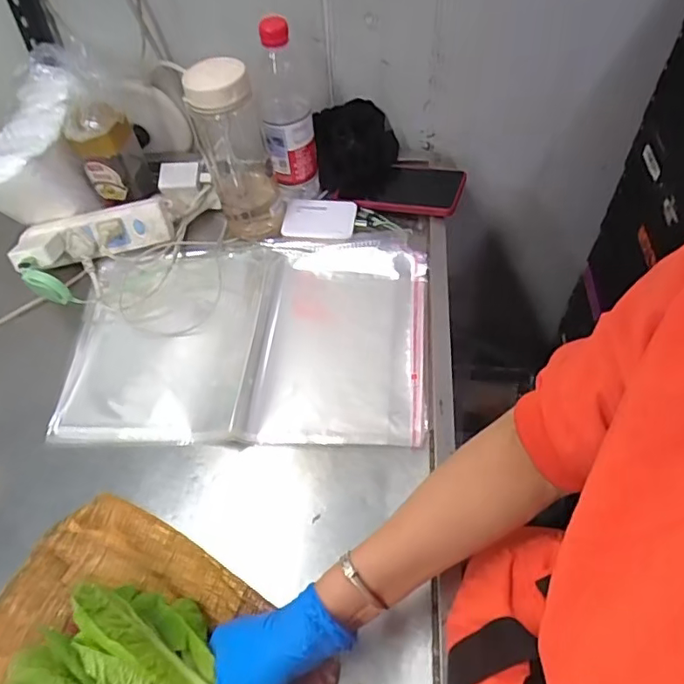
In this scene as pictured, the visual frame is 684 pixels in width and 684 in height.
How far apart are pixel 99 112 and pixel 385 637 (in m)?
0.651

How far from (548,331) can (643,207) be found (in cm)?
37.0

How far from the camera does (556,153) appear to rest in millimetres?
777

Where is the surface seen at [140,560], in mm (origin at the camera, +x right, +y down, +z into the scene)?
(-180, 196, 497)

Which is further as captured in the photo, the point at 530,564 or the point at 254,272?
the point at 254,272

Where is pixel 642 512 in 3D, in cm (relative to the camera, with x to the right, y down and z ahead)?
(11.1, 6.3, 20.4)

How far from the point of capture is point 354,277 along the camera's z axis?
67.0cm

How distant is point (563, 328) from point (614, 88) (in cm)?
49.1

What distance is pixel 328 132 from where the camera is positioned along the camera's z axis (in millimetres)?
752

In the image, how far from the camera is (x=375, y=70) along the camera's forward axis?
2.479 ft

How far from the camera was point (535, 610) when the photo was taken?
346mm

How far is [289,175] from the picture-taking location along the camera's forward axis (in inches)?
28.80

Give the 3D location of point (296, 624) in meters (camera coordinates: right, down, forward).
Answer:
(-0.031, 0.192, 0.377)

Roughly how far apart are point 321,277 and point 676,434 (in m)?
0.500

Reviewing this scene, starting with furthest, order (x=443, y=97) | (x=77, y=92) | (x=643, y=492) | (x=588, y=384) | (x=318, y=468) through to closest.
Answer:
(x=443, y=97) → (x=77, y=92) → (x=318, y=468) → (x=588, y=384) → (x=643, y=492)

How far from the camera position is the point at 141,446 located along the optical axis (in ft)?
1.880

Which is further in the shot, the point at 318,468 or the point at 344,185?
the point at 344,185

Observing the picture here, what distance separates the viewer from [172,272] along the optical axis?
27.43 inches

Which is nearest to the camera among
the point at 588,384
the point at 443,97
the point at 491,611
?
the point at 588,384

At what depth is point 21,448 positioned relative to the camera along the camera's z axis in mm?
592

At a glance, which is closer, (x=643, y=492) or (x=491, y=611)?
(x=643, y=492)

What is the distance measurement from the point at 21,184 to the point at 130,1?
254 mm

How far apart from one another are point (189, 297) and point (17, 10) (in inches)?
16.68
